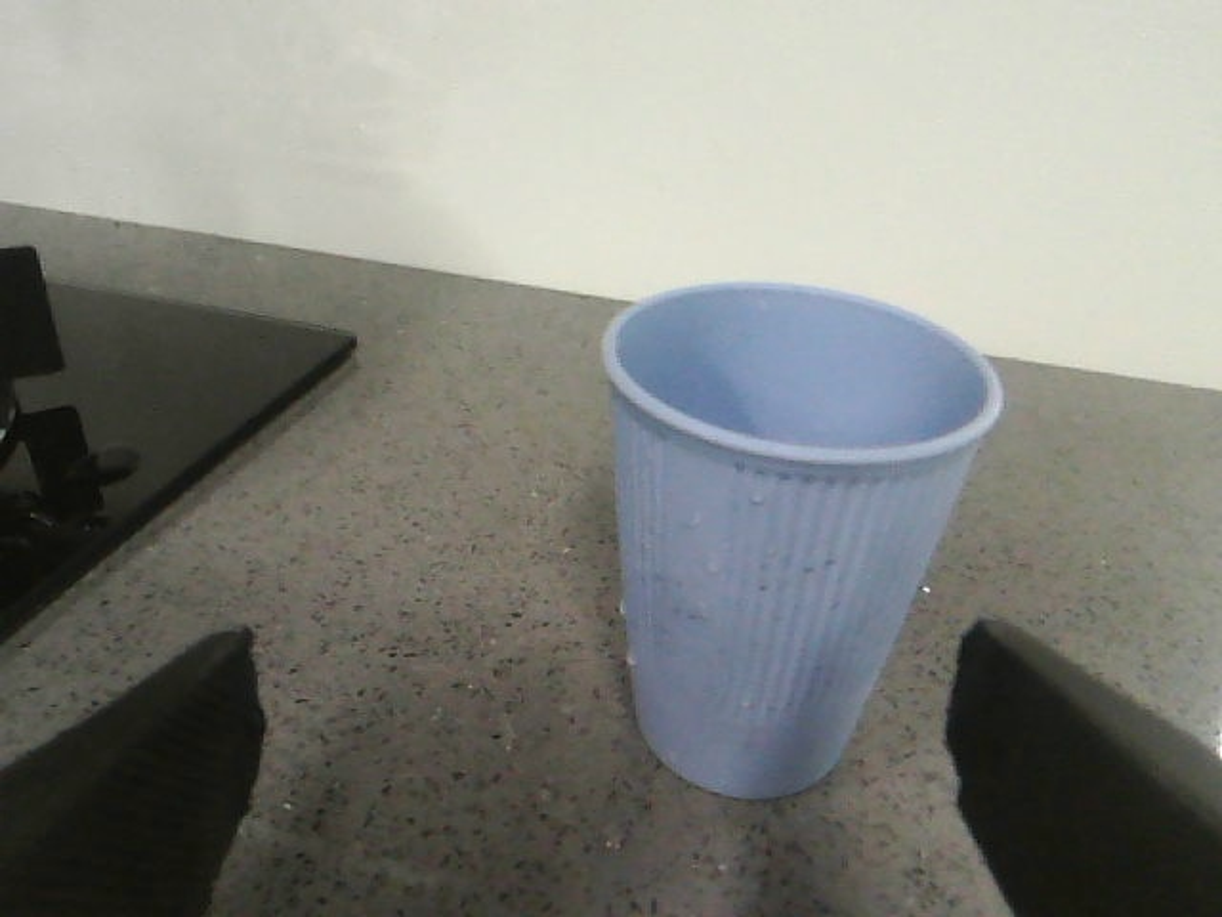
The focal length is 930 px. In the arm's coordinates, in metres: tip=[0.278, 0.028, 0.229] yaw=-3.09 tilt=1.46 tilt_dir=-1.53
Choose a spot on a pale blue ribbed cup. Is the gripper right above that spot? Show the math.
Pale blue ribbed cup: at (804, 425)
Where the gripper would land: below the image
Error right in the image ≈ 0.049 m
Error up in the image ≈ 0.121 m
Image right, in the arm's axes = (cos(yaw), sin(yaw)) = (cos(-3.09), sin(-3.09)) = (-0.999, -0.052)
Image up, in the arm's axes = (-sin(yaw), cos(yaw)) = (0.052, -0.999)
Move = error right * image right + error up * image up = 0.049 * (-0.999, -0.052) + 0.121 * (0.052, -0.999) = (-0.043, -0.123) m
Goal = tip + move = (0.278, 0.028) + (-0.043, -0.123) = (0.235, -0.095) m
Distance to move = sqrt((-0.043)^2 + (-0.123)^2) = 0.130 m
Lined up (within 0.02 m)? 0.130 >= 0.02, so no
